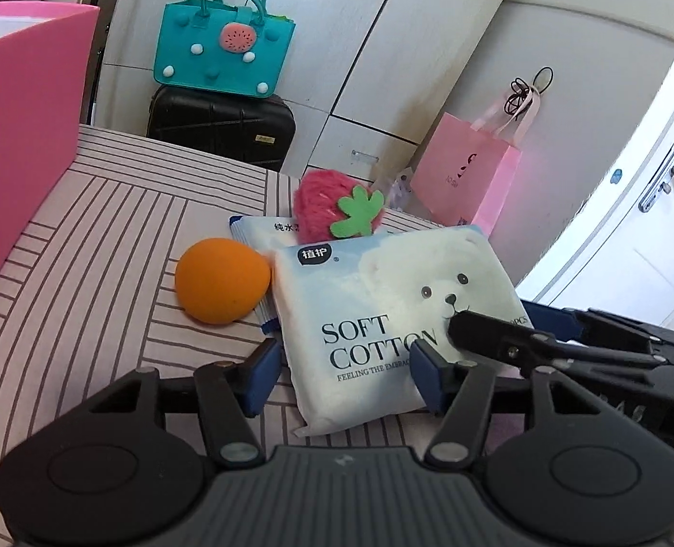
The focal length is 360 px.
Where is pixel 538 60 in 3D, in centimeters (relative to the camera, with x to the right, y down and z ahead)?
(53.5, -56.5, 71.6)

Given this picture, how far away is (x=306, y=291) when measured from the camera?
0.167 m

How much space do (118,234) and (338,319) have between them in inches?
5.19

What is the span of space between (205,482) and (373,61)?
1.078 meters

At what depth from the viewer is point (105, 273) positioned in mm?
154

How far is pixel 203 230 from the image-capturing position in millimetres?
209

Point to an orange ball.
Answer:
(222, 285)

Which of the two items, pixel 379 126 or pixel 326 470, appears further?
pixel 379 126

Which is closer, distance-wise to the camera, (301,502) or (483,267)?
(301,502)

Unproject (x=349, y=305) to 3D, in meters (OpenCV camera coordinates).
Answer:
(0.006, 0.015, 0.167)

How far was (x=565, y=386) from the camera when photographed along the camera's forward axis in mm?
78

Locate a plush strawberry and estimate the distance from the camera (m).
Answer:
(326, 205), 0.210 m

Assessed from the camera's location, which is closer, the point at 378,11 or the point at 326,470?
the point at 326,470

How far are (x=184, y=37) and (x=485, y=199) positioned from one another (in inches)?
29.99

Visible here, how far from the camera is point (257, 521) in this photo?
0.041 metres

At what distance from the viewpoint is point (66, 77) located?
0.441 ft

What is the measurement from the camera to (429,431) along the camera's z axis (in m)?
0.171

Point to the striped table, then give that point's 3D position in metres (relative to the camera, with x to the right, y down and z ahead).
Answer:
[100,238], at (-0.131, -0.018, 0.166)

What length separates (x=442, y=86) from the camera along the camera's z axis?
1.001 metres

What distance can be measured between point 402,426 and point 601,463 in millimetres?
130
